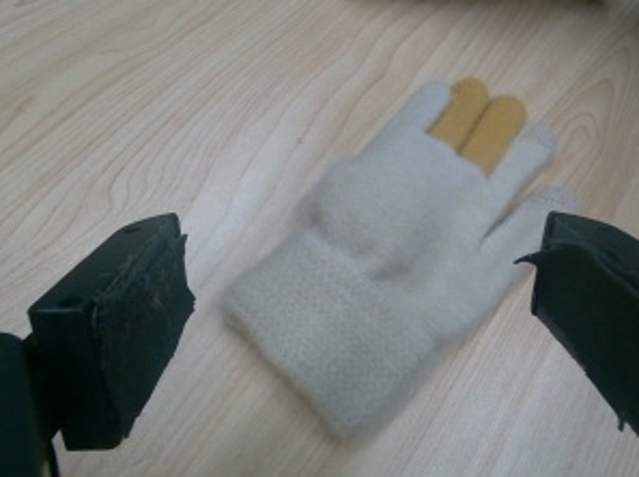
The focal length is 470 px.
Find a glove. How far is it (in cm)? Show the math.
Location: (388, 278)
Edges: (330, 170), (480, 321)
Span in pixels = √((480 − 330)² + (321 − 170)²) = 213 px
True span ≈ 9.1 cm
Depth = focal length × true span ÷ span in pixels = 470 × 9.1 ÷ 213 = 20.1 cm
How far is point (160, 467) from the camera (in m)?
0.165
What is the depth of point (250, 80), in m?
0.257
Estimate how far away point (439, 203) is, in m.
0.211
